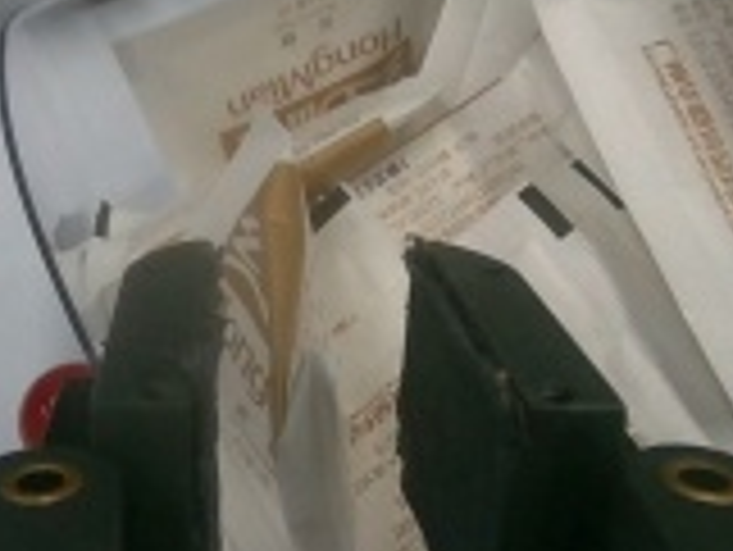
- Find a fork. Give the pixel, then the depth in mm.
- I can't answer that: there isn't a fork in the photo.
- what depth is the surface at column 106, row 143 at
- 185 mm
- Say the depth of the white paper sachet at column 330, row 393.
- 137 mm
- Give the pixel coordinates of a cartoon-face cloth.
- I don't see any cartoon-face cloth in this image.
